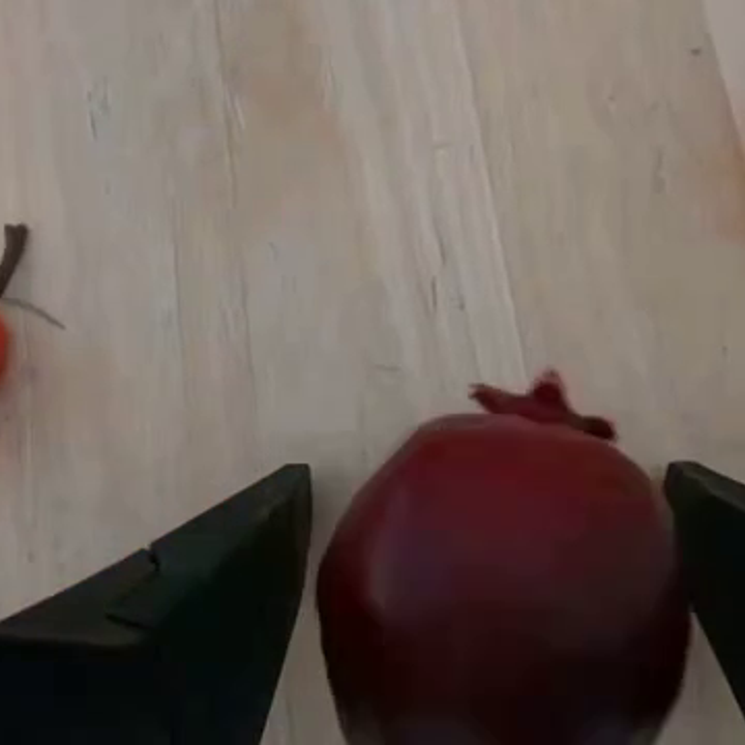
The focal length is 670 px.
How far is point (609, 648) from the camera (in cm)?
8.0
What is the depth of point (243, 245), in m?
0.118
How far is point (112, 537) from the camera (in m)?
0.109
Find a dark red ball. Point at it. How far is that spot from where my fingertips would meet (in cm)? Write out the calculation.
Where the fingertips would meet: pixel (486, 490), depth: about 10.9 cm
Dark red ball: pixel (503, 570), depth: about 8.1 cm
Ahead = object depth - fingertip depth = 8.1 - 10.9 = -2.8 cm
Right of the fingertips: about -0.1 cm
Down from the fingertips: about 0.5 cm
Total distance = sqrt(ahead^2 + right^2 + down^2) = sqrt((-2.8)^2 + (-0.1)^2 + 0.5^2) = 2.8 cm
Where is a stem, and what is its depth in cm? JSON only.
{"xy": [9, 257], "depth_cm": 11.7}
